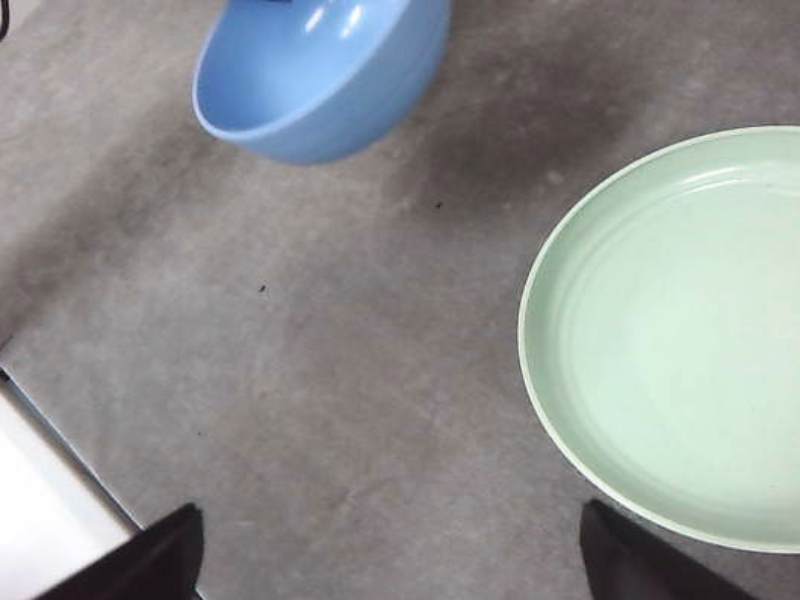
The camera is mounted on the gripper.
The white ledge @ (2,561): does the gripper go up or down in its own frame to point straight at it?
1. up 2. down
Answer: 2. down
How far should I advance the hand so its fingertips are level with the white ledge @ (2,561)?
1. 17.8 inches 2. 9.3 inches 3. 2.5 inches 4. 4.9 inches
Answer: 2. 9.3 inches
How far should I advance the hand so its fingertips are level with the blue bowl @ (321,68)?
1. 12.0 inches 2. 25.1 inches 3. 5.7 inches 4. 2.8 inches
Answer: 1. 12.0 inches
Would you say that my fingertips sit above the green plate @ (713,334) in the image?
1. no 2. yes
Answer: 1. no
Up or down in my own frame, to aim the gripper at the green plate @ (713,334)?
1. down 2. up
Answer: 1. down
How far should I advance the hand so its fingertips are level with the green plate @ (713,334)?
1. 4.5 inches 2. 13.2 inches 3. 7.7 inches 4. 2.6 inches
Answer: 3. 7.7 inches
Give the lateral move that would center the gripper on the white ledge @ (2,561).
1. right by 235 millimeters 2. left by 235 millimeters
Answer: 2. left by 235 millimeters
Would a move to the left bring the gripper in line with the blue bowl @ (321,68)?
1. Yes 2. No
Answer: 1. Yes
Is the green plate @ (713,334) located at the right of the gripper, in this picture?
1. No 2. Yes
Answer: 2. Yes
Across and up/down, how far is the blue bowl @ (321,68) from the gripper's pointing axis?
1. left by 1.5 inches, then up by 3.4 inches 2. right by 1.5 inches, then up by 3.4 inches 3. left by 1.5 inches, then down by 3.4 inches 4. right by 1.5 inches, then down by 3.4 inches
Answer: 1. left by 1.5 inches, then up by 3.4 inches
